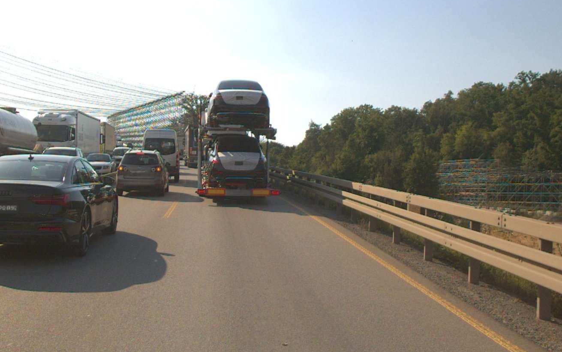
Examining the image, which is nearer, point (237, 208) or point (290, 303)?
point (290, 303)

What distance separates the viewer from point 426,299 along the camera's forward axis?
7.69m

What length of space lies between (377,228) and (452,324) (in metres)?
9.03

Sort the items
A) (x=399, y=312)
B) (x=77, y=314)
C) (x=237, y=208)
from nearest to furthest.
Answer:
(x=77, y=314) → (x=399, y=312) → (x=237, y=208)

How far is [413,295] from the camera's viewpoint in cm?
781

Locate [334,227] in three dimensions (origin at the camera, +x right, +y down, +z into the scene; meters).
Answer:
(1.13, 1.04, 14.99)

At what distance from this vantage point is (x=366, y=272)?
9.36 meters

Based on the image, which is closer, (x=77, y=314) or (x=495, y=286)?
(x=77, y=314)

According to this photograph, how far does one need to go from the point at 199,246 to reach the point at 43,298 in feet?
15.1

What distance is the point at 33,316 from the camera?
6.44 metres

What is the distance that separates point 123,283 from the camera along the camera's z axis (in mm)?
8195

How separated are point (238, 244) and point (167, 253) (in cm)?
166

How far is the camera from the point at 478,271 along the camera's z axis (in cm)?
924

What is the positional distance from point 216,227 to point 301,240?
99.3 inches

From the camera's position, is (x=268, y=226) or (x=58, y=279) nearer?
(x=58, y=279)

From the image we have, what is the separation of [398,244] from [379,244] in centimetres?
39

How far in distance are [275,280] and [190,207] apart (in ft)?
37.8

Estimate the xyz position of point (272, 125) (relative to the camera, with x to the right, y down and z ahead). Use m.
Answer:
(-0.27, -1.51, 21.71)

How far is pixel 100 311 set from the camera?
22.1 ft

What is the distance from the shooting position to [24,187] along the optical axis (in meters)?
8.95

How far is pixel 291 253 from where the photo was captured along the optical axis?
1104cm

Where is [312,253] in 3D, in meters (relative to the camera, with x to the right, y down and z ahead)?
(0.49, 1.16, 11.06)

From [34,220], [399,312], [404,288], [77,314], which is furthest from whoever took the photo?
[34,220]
